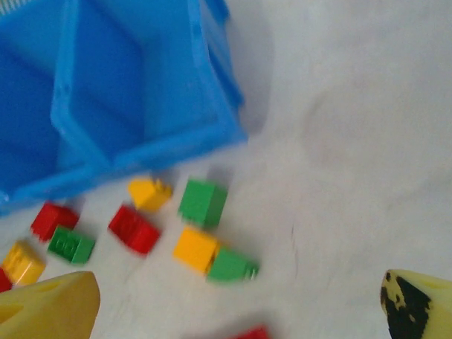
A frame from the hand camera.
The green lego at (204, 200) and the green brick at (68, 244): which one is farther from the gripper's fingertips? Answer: the green brick
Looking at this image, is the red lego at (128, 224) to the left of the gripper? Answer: yes
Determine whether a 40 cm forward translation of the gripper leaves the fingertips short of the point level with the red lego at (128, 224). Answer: no
